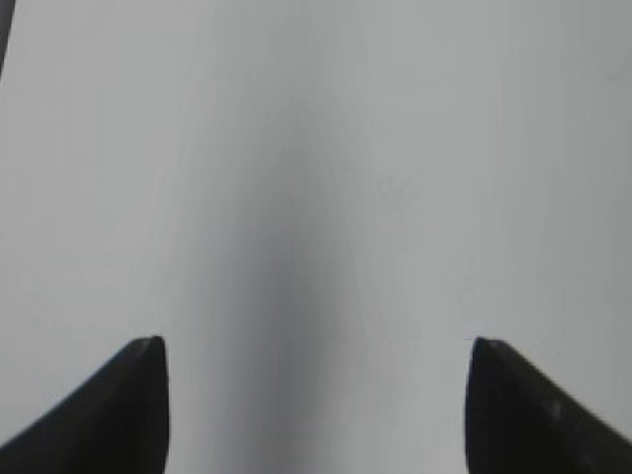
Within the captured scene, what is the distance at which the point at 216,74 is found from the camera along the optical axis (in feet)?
1.331

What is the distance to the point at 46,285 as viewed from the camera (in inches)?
15.42

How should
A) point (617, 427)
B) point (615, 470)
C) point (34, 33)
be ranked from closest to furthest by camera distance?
1. point (615, 470)
2. point (617, 427)
3. point (34, 33)

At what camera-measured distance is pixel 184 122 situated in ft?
1.319

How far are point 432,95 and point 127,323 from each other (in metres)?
0.221

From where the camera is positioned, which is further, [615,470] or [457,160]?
[457,160]

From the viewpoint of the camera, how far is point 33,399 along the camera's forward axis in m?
0.379

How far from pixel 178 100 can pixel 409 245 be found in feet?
0.547

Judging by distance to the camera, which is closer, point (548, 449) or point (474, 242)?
point (548, 449)

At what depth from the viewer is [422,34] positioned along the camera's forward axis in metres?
0.396

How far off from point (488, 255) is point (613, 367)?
84 mm

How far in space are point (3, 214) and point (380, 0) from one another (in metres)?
0.264

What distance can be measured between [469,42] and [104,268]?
0.253 metres

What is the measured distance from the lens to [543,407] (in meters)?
0.093

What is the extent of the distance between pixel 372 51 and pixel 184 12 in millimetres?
123

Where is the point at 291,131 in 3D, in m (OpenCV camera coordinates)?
(-0.015, -0.063, 0.393)

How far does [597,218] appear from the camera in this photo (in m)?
0.364

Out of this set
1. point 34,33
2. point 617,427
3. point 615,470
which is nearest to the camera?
point 615,470

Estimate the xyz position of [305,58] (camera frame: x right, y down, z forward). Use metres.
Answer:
(-0.006, -0.109, 0.401)

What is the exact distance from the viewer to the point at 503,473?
101 millimetres

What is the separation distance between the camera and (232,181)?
391 mm

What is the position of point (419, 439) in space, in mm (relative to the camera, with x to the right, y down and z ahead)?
(54, 106, 353)

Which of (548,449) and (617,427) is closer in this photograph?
(548,449)
